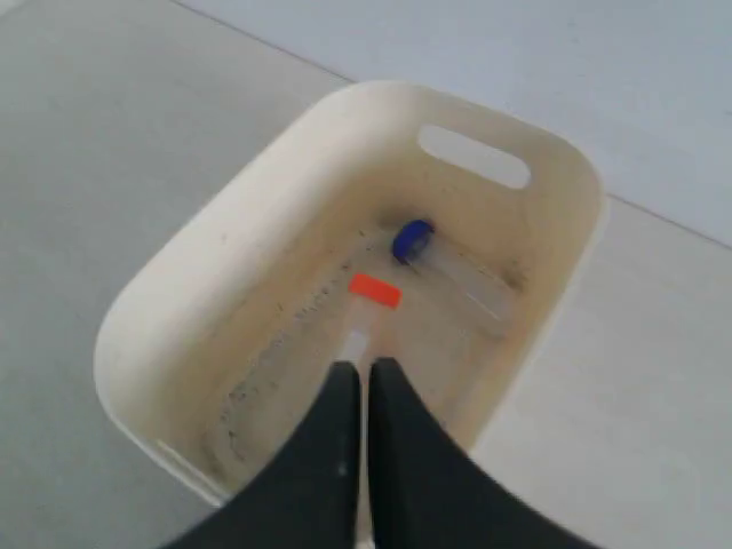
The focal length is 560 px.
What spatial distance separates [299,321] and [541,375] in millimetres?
173

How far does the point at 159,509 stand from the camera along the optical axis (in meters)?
0.353

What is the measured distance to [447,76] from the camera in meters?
0.450

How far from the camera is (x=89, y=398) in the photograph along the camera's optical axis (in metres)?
0.394

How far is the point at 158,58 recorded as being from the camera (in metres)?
0.600

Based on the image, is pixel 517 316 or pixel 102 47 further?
pixel 102 47

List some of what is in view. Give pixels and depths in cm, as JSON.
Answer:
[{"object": "blue cap", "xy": [412, 239], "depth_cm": 41.2}, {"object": "orange cap", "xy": [376, 292], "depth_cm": 41.7}]

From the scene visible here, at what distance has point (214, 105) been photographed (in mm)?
549

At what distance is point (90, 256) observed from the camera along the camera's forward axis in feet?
1.487

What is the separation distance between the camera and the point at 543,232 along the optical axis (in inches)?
13.18

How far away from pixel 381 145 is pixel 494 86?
13.3 cm

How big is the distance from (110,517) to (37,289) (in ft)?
0.616

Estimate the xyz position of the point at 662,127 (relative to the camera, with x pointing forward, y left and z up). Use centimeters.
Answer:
(36.5, -19.1, 7.9)

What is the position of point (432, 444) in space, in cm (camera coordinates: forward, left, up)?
(8.3, -1.0, -2.8)

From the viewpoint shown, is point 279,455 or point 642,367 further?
point 642,367

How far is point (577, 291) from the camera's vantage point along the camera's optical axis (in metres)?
0.413

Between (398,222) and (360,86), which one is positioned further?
(398,222)

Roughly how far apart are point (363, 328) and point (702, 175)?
9.79 inches
